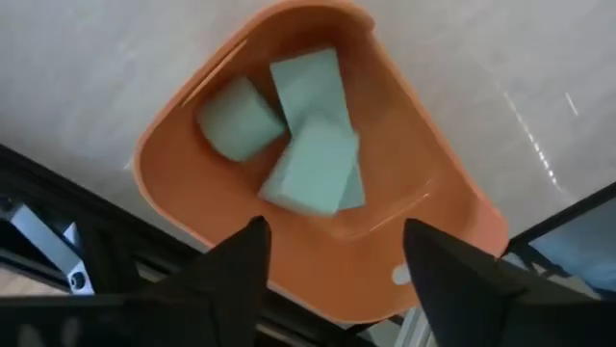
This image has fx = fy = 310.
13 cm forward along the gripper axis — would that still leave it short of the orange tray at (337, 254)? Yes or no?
no
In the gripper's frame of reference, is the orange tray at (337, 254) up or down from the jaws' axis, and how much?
down by 6.1 cm
